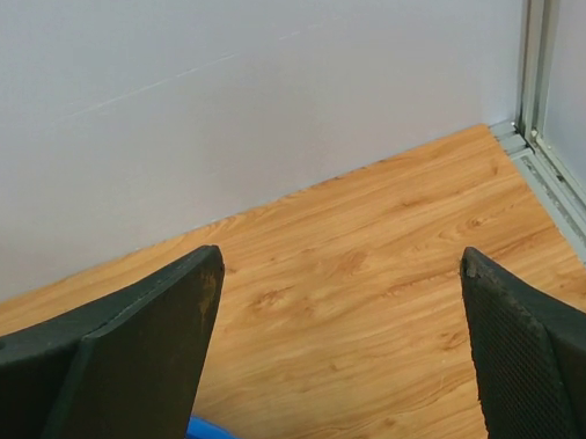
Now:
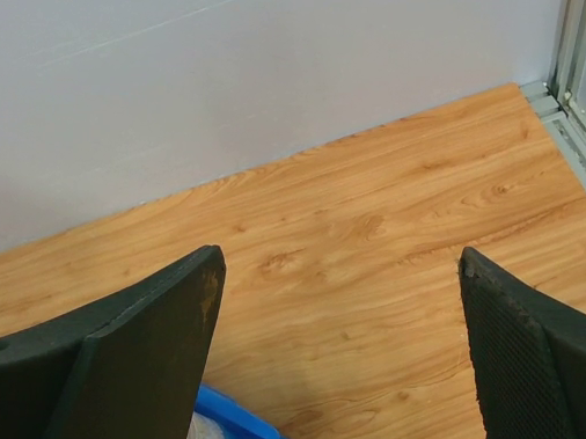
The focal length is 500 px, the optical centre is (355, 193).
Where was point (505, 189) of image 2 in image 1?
[479, 222]
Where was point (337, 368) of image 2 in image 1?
[327, 399]
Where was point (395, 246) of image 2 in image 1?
[378, 279]
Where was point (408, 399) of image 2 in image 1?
[394, 424]
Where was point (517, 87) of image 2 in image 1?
[486, 127]
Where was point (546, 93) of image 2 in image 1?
[513, 131]
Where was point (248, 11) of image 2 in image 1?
[235, 69]
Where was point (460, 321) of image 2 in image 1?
[441, 347]
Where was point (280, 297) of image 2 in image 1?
[271, 333]
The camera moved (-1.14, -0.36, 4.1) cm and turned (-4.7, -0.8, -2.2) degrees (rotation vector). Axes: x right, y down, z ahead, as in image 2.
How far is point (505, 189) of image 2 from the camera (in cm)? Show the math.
In image 1: (479, 222)
Lens distortion: small
With the camera's turn undone = (479, 222) rotated by (4.7, 0.8, 2.2) degrees = (486, 186)
Parallax in x = 486 - 505 = -19 px
Pixels from centre = 486 - 355 = 131 px
Depth = (focal length * move right - pixels from centre * move ahead) / parallax = (500 * (-1.14) - 131 * 4.1) / (-19) = (-570 - 537.1) / (-19) = -1107.1 / (-19) = 58.3 cm
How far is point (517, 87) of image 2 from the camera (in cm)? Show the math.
In image 1: (486, 127)
Lens distortion: small
With the camera's turn undone = (486, 127) rotated by (4.7, 0.8, 2.2) degrees = (499, 90)
Parallax in x = 499 - 517 = -18 px
Pixels from centre = 499 - 355 = 144 px
Depth = (focal length * move right - pixels from centre * move ahead) / parallax = (500 * (-1.14) - 144 * 4.1) / (-18) = (-570 - 590.4) / (-18) = -1160.4 / (-18) = 64.5 cm
